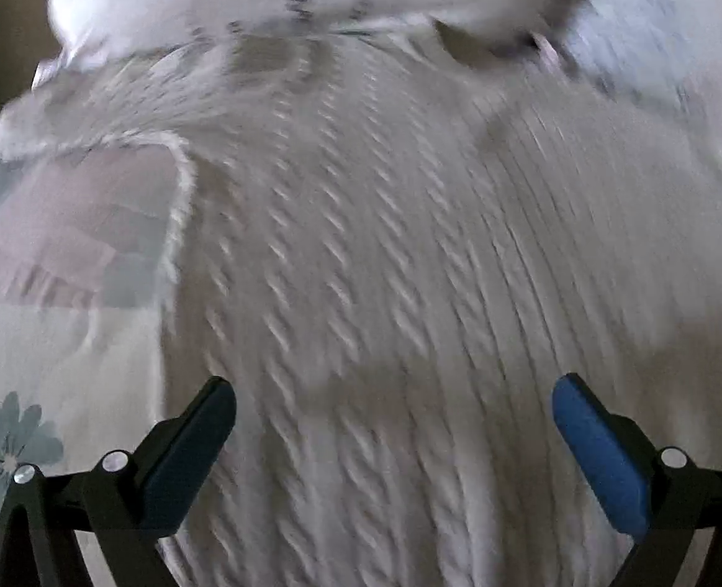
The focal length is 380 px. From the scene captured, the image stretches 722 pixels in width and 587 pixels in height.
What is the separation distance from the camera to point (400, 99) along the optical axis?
0.242 m

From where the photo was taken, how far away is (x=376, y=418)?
0.123 metres

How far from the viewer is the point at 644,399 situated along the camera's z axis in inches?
4.91

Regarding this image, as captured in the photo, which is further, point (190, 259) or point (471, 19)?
point (471, 19)

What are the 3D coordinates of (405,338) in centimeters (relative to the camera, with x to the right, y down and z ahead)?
(1.6, 1.6, 13.9)

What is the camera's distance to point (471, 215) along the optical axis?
0.177 m

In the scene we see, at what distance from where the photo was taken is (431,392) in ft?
0.419

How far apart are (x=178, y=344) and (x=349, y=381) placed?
0.065 m

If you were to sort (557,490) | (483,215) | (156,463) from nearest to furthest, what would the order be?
1. (156,463)
2. (557,490)
3. (483,215)

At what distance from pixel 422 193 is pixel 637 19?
14.70 inches

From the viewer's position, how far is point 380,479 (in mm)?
111

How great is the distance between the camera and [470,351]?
0.137 m

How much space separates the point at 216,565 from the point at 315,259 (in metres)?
0.123

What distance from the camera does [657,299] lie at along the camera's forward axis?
157 mm

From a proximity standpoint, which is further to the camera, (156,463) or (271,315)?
(271,315)

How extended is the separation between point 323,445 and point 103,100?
324 mm

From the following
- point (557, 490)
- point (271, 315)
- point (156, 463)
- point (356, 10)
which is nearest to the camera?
point (156, 463)

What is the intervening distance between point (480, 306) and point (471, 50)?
29.8 centimetres

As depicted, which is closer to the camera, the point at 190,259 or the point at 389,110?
the point at 190,259

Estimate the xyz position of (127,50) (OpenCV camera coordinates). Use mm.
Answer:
(-256, -250, 287)

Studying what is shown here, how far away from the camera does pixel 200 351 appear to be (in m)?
0.131

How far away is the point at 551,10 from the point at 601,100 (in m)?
0.123

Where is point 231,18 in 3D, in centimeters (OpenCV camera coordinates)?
(-12.9, -25.3, 27.4)
